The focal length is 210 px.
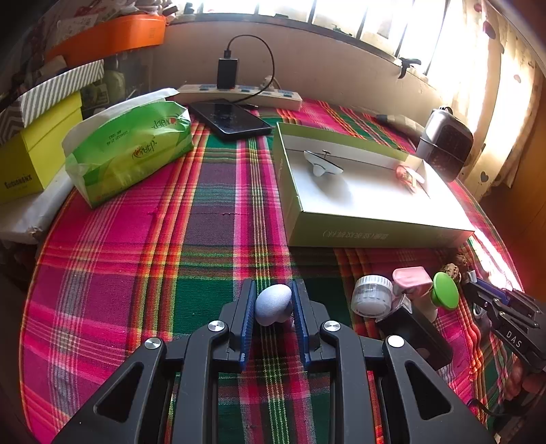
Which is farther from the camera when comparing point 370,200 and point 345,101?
point 345,101

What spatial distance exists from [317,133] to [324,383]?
0.247 metres

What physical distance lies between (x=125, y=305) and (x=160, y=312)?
2.6 cm

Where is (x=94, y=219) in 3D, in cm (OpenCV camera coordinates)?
(-15.9, -1.2, 13.7)

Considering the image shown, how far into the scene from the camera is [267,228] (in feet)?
0.537

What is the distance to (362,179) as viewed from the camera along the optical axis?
0.235 metres

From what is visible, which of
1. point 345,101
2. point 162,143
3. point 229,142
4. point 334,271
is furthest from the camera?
point 345,101

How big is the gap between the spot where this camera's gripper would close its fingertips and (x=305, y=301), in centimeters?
3.9

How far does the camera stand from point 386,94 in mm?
475

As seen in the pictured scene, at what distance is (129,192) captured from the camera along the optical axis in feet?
0.537

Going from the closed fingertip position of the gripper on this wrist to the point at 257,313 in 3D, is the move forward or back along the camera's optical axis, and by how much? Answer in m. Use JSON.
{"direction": "back", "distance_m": 0.024}

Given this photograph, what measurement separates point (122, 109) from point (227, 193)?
0.131 metres

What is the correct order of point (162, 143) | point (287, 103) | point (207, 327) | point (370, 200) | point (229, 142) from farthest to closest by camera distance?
point (287, 103) > point (229, 142) > point (370, 200) > point (162, 143) > point (207, 327)

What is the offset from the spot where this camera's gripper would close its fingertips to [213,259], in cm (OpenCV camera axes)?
(-4.0, -1.7, 0.9)

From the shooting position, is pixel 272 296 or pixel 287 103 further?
pixel 287 103

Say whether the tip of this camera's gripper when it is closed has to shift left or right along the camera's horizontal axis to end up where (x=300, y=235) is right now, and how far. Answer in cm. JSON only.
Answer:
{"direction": "right", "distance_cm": 1.9}

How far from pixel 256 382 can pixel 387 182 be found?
26.9 cm

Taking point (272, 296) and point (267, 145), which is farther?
point (267, 145)

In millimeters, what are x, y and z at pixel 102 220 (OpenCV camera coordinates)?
(-148, -10, 138)

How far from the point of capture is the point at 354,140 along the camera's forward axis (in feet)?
0.778

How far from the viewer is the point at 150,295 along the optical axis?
0.373 ft

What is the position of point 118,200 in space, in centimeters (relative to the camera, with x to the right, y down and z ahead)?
(-14.2, -2.9, 15.5)

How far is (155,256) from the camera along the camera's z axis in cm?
13.1

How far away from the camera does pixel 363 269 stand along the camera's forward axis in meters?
0.153

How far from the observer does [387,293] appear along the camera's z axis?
11.4 cm

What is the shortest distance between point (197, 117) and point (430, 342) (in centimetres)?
38.5

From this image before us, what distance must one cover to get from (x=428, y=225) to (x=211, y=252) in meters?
0.181
